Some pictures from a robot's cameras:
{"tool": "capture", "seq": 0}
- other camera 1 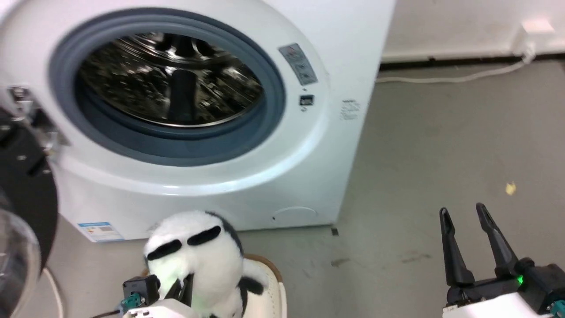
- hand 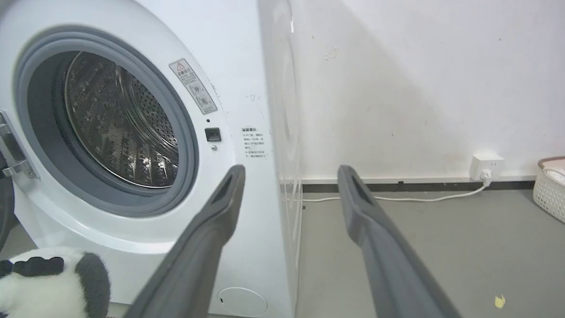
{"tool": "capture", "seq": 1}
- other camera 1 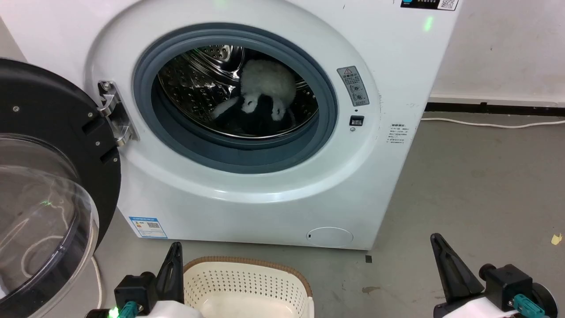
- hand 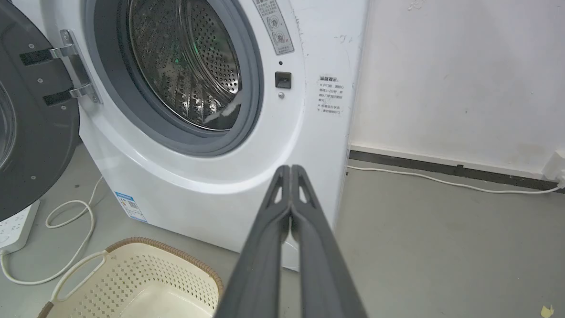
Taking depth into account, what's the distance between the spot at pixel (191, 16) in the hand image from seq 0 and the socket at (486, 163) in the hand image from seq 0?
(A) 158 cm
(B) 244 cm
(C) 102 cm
C
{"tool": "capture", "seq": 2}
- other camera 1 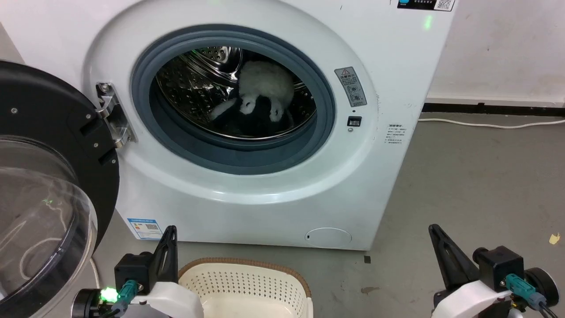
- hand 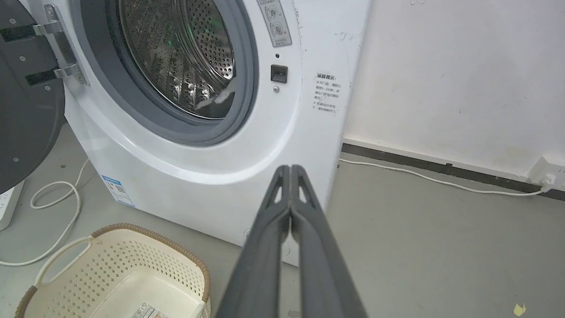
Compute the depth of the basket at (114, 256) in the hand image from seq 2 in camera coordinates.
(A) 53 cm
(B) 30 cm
A
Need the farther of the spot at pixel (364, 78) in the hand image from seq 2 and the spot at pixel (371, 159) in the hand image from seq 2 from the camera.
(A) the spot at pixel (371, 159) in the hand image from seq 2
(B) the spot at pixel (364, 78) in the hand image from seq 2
A
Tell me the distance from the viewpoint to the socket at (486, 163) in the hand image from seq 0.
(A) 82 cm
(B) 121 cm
A
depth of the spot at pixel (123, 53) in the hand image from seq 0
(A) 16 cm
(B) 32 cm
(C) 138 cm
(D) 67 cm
B
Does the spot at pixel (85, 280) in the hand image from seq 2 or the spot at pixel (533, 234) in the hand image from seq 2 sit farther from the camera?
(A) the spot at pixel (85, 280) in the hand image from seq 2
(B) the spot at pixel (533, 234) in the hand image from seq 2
B
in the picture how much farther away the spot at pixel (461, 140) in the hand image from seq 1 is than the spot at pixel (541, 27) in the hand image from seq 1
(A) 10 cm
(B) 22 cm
B
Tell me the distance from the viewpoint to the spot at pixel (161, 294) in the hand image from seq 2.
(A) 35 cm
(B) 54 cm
B
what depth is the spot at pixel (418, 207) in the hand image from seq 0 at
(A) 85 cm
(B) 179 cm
A
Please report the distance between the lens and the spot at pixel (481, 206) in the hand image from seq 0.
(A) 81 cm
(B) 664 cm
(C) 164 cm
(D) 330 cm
A
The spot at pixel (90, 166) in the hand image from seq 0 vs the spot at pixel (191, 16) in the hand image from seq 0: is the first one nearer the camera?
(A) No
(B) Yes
A
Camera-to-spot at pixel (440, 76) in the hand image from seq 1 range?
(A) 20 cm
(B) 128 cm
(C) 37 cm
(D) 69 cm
D
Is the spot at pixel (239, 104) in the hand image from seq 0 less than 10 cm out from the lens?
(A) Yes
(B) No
B
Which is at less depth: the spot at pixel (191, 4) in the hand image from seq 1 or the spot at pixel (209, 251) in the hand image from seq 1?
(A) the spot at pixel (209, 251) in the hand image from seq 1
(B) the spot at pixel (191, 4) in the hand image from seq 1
B
